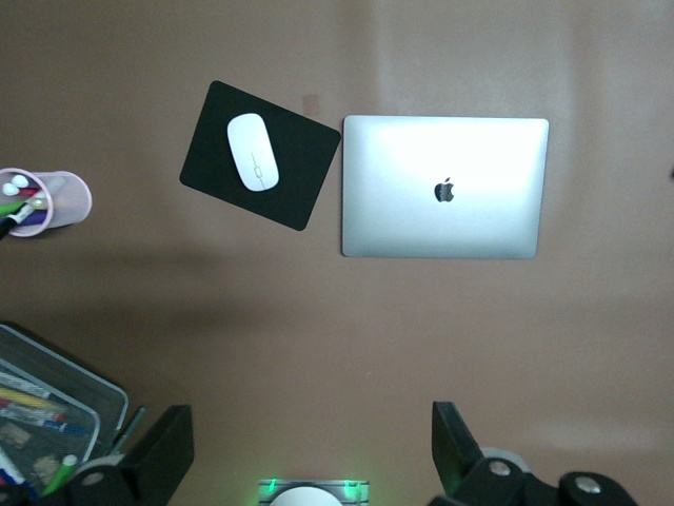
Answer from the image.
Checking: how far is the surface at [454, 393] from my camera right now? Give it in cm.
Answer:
68.7 cm
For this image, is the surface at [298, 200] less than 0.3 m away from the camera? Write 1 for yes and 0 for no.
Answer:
0
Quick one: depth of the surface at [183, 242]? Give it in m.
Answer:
0.641 m
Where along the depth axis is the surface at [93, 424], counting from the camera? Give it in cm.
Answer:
58.1 cm
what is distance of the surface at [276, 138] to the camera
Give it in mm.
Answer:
609 mm
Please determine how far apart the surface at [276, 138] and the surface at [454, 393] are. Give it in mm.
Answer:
505 mm
